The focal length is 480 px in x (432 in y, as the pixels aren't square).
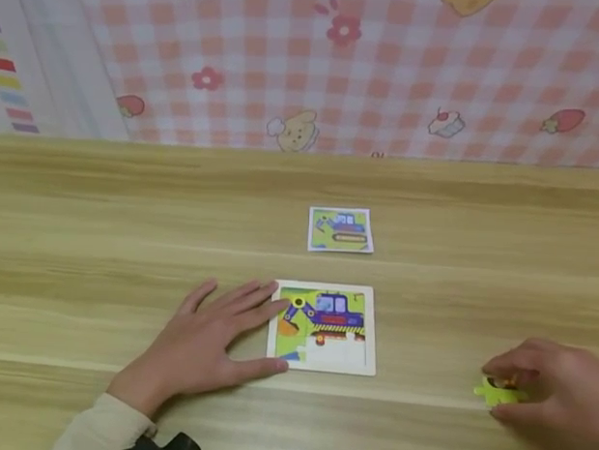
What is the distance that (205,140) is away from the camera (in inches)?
25.69

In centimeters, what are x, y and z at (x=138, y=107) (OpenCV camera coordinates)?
(-20.2, -16.4, 60.2)

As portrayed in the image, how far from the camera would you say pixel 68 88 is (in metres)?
0.58

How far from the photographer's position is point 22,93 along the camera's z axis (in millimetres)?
590

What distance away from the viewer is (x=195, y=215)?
0.58 meters

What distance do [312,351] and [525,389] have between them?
20.4 centimetres

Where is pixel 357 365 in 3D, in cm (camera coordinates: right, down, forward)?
(5.7, 15.6, 48.2)

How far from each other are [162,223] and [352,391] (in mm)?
301

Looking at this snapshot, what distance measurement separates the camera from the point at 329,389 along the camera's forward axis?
1.519 feet

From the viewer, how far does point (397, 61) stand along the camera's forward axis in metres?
0.55

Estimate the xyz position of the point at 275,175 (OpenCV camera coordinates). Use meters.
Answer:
(-0.033, -0.071, 0.638)

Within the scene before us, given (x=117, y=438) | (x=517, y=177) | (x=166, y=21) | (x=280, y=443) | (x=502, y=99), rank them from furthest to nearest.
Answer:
(x=517, y=177) > (x=502, y=99) > (x=166, y=21) > (x=280, y=443) > (x=117, y=438)

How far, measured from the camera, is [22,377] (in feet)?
1.44

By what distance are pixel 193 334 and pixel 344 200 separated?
280 millimetres

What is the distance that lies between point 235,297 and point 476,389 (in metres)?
0.26

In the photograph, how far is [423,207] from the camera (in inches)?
24.55

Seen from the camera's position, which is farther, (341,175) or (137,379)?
(341,175)

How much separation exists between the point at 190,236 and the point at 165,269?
2.18 inches

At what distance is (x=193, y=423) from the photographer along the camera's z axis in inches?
16.88

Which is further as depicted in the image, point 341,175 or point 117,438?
point 341,175

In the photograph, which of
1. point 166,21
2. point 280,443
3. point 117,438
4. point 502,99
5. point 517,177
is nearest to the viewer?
point 117,438

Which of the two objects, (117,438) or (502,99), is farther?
(502,99)

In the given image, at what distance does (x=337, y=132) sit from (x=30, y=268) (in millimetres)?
417
